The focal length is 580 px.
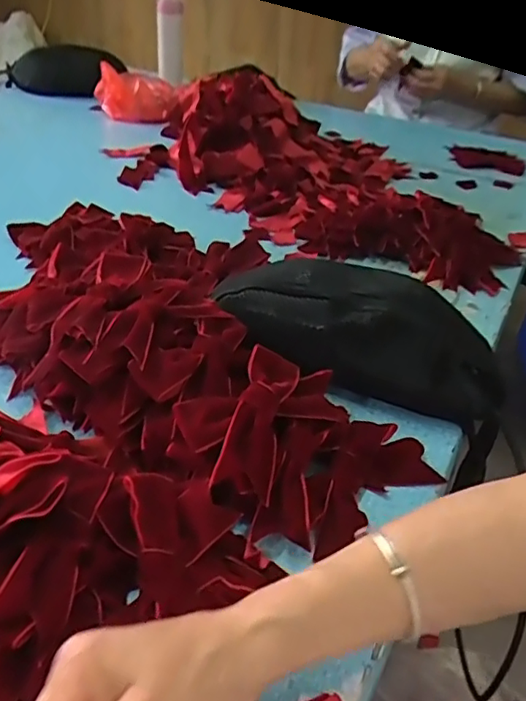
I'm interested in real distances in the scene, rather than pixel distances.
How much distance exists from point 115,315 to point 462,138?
0.909 meters

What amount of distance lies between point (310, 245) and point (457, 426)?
0.341 meters

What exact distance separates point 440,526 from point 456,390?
184 mm

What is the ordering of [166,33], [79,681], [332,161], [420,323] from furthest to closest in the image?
[166,33]
[332,161]
[420,323]
[79,681]

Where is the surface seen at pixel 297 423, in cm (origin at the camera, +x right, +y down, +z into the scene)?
(2.5, 5.3, 42.1)

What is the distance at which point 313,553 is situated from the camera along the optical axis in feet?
1.249

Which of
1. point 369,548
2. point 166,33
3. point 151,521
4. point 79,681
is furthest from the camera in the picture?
point 166,33

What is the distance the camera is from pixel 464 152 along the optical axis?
3.770 ft

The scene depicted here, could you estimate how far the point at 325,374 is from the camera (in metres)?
0.449

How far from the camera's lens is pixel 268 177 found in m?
0.886

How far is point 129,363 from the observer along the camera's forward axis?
414 mm

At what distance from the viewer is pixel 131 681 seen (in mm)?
231

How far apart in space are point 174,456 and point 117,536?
6.6 centimetres

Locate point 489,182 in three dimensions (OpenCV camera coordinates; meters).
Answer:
(0.394, -0.292, 1.006)

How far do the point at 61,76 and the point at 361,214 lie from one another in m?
0.860

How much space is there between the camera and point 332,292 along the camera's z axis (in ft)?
1.666

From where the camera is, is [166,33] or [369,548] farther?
[166,33]

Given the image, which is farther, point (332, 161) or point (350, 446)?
point (332, 161)

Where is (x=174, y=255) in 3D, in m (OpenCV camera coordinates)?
(-0.106, -0.113, 0.690)

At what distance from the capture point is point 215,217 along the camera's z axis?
0.835 meters

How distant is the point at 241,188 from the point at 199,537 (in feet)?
2.028

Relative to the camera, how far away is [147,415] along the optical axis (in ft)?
1.307
